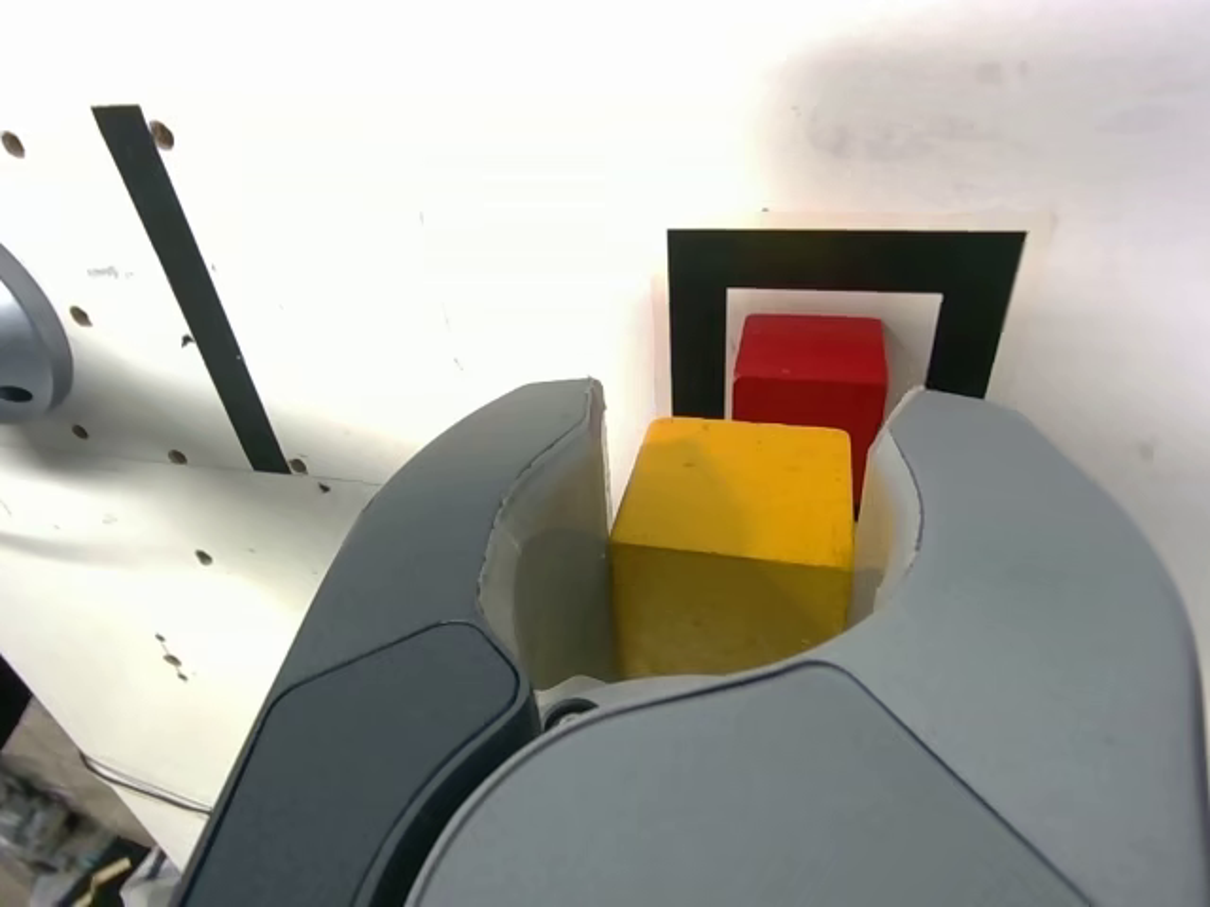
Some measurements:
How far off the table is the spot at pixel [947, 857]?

It's 7.3 inches up.

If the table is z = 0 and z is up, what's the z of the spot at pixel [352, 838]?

Its height is 7.5 inches.

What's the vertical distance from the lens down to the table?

It's 8.4 inches up.

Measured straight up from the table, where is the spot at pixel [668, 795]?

Its height is 7.3 inches.

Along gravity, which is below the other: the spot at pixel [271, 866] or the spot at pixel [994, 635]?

It's the spot at pixel [994, 635].

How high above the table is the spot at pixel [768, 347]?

It's 0.9 inches up.

